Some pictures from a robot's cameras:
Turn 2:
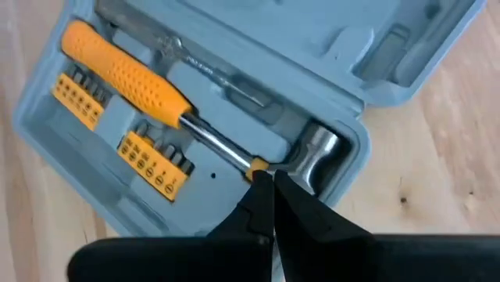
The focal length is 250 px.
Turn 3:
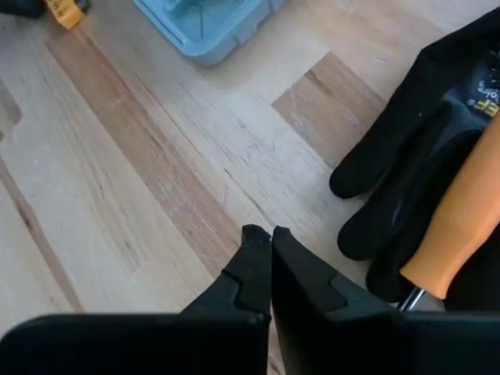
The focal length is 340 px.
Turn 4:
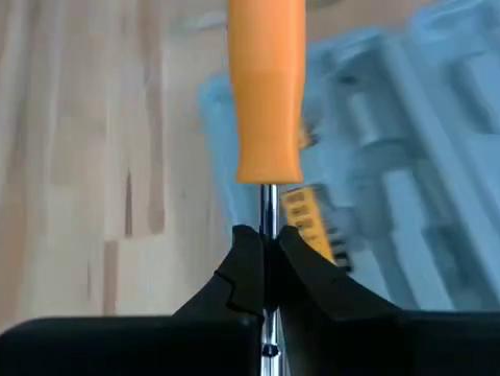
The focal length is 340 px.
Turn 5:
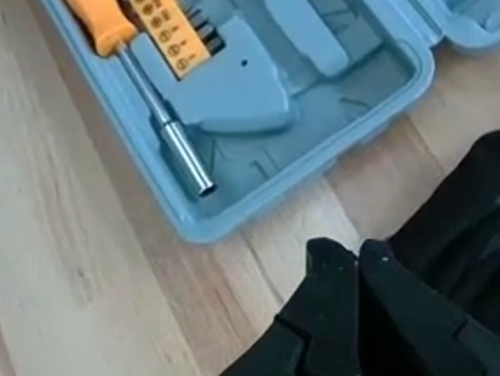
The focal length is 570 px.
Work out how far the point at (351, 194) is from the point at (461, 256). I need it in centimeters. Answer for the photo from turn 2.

It's about 10.1 centimetres.

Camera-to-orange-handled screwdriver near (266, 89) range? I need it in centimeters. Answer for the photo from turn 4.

I'd say 8.9 centimetres.

